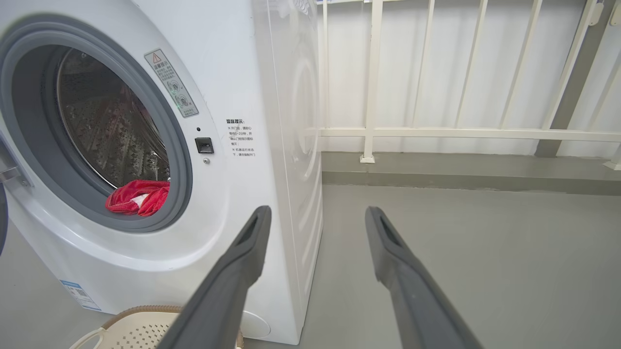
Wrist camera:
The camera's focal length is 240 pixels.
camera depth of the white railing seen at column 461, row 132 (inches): 44.3
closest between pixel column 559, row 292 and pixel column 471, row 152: pixel column 559, row 292
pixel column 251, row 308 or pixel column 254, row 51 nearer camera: pixel column 254, row 51
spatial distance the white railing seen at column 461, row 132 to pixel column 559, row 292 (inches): 30.1
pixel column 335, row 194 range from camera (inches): 44.6
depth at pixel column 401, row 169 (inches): 45.8
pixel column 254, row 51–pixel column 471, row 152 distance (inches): 55.0
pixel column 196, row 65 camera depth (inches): 10.1
